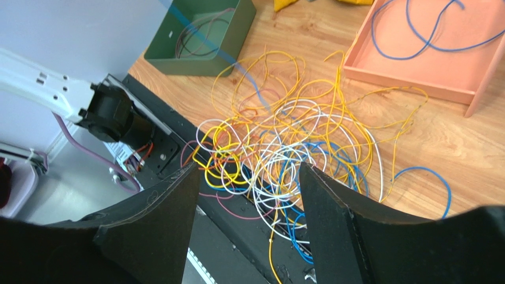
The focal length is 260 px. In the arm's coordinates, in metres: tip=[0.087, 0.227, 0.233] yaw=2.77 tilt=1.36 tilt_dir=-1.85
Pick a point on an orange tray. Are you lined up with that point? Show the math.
Orange tray: pixel (453, 74)
Spot straight below the gripper: (321, 222)
Offset right in the picture ≈ 0.195 m
Offset up in the picture ≈ 0.172 m
Picture right, in the arm's axes = (cos(yaw), sin(yaw)) = (cos(2.77), sin(2.77)) = (-0.932, 0.363)
Picture up, in the arm's axes = (-sin(yaw), cos(yaw)) = (-0.363, -0.932)
Move = offset right × picture right + offset up × picture up = 0.195 × (-0.932, 0.363) + 0.172 × (-0.363, -0.932) = (-0.244, -0.090) m
Goal = tip + move = (0.087, 0.227) + (-0.244, -0.090) = (-0.157, 0.137) m
Distance to move = √((-0.244)² + (-0.090)²) = 0.260 m
Lined up (within 0.02 m)? 0.260 ≥ 0.02, so no
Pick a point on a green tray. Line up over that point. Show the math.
Green tray: pixel (200, 63)
Spot straight below the gripper: (321, 222)
Offset right in the picture ≈ -0.181 m
Offset up in the picture ≈ 0.300 m
Picture right, in the arm's axes = (cos(yaw), sin(yaw)) = (cos(2.77), sin(2.77)) = (-0.932, 0.363)
Picture up, in the arm's axes = (-sin(yaw), cos(yaw)) = (-0.363, -0.932)
Move = offset right × picture right + offset up × picture up = -0.181 × (-0.932, 0.363) + 0.300 × (-0.363, -0.932) = (0.060, -0.345) m
Goal = tip + move = (0.087, 0.227) + (0.060, -0.345) = (0.147, -0.118) m
Distance to move = √(0.060² + (-0.345)²) = 0.350 m
Lined up before moving (within 0.02 m)? 0.350 ≥ 0.02, so no
